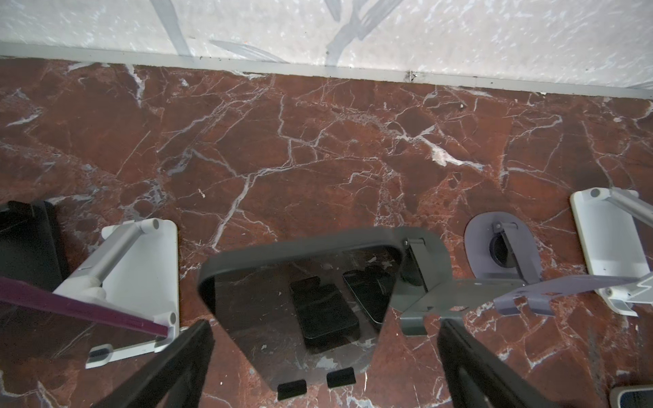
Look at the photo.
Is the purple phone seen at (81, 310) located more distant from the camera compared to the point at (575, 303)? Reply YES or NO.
NO

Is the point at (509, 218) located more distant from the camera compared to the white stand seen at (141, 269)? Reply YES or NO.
YES

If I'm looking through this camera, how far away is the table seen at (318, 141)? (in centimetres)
27.4 centimetres

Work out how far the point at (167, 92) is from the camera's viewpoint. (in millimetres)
280 millimetres

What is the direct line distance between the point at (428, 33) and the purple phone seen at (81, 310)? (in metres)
0.399 metres

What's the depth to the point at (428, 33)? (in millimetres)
288 millimetres

